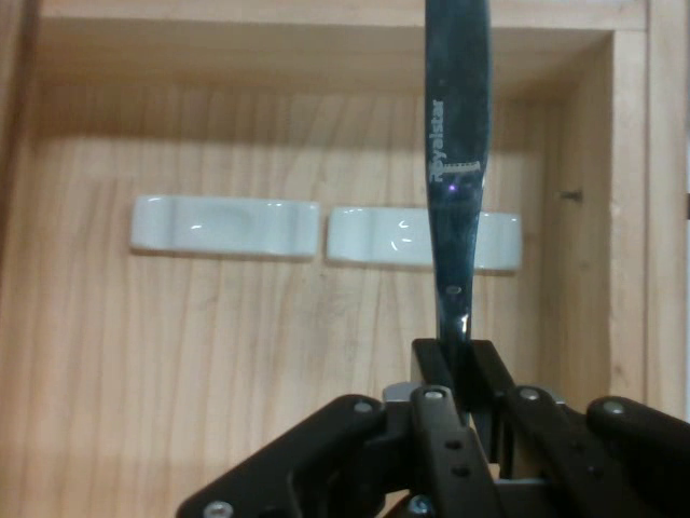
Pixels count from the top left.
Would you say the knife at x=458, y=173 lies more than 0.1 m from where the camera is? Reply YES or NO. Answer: YES
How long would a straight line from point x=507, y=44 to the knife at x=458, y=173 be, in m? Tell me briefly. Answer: It's about 0.19 m.
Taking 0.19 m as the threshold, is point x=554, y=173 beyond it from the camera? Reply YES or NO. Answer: YES
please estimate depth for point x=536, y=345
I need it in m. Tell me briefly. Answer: I'd estimate 0.37 m.
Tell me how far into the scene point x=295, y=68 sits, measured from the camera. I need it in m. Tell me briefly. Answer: Somewhere near 0.37 m.
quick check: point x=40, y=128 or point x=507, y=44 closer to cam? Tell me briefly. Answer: Point x=507, y=44, by the look of it.
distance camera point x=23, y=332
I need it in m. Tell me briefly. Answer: Maybe 0.39 m.
